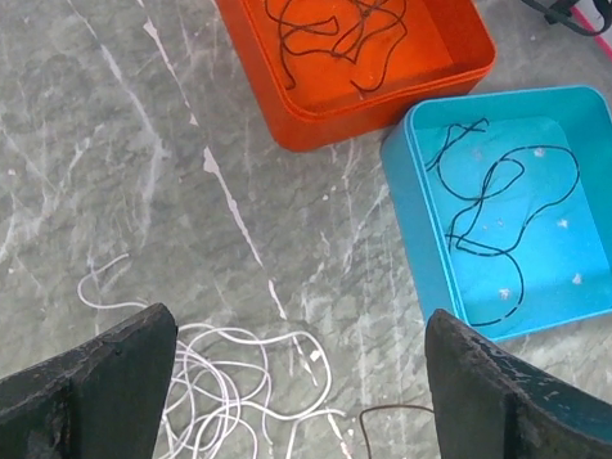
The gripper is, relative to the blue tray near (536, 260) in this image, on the left.
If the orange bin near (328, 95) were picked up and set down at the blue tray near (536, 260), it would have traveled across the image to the right.
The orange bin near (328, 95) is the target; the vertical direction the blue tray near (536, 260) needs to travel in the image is up.
